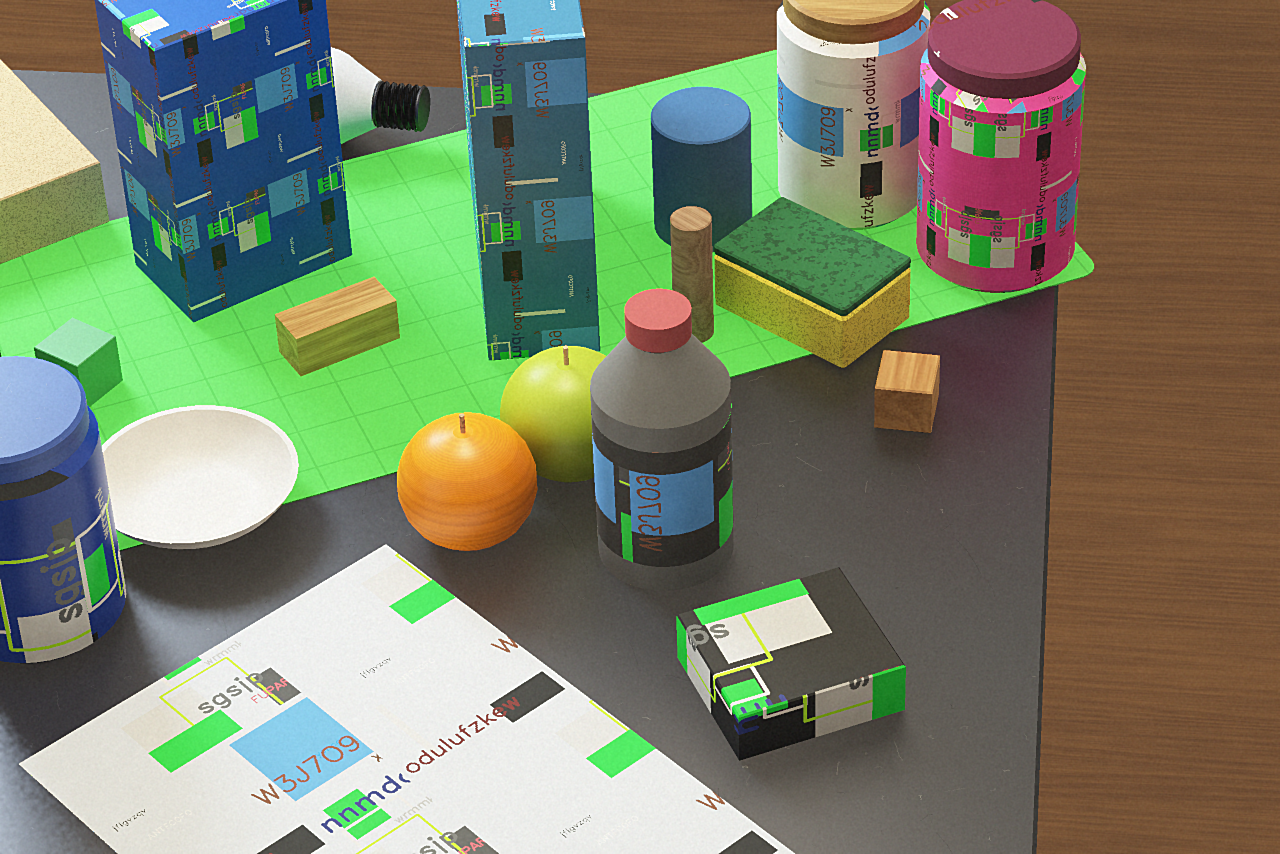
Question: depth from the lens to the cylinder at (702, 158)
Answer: 1.77 metres

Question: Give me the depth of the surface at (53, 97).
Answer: 1.94 metres

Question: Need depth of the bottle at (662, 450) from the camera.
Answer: 1.56 metres

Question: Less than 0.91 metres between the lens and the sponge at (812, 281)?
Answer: No

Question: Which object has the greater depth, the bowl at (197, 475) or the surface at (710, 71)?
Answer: The surface at (710, 71)

